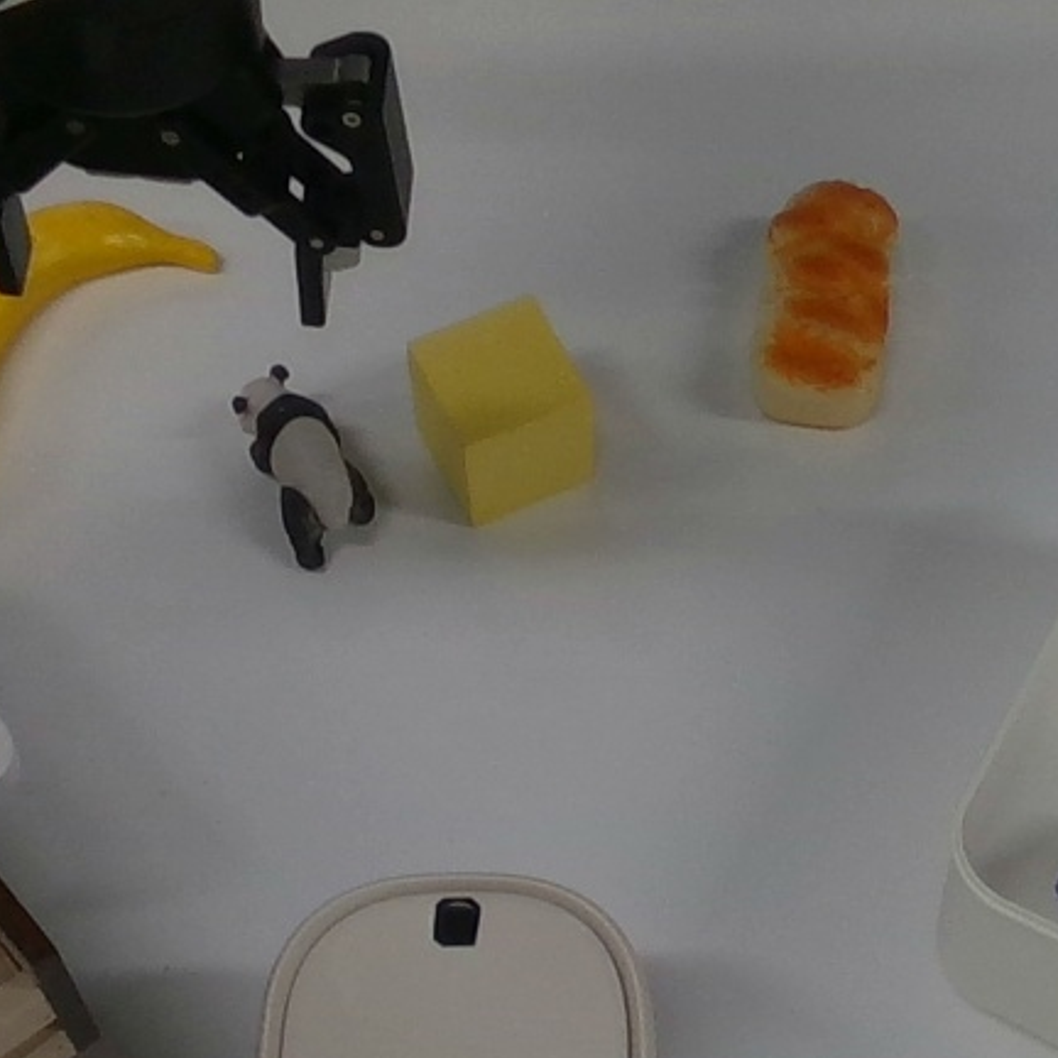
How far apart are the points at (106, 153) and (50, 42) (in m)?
0.072
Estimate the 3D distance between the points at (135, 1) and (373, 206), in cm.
10.9
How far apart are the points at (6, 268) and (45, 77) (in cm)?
12.0
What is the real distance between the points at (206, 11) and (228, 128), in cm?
5.6
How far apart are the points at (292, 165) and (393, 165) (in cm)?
3.0
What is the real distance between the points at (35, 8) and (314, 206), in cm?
11.7
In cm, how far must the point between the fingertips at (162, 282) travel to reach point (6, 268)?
4.7
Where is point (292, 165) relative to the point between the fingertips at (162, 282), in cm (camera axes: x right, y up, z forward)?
4.8, 2.6, -4.1
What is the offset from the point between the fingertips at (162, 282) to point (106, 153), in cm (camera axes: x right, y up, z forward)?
0.0, 2.1, -6.9
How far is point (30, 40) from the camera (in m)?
0.542
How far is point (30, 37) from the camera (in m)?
0.542
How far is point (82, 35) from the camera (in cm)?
53.8
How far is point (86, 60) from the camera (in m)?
0.546
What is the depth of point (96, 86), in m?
0.554
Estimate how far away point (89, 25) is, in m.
0.535
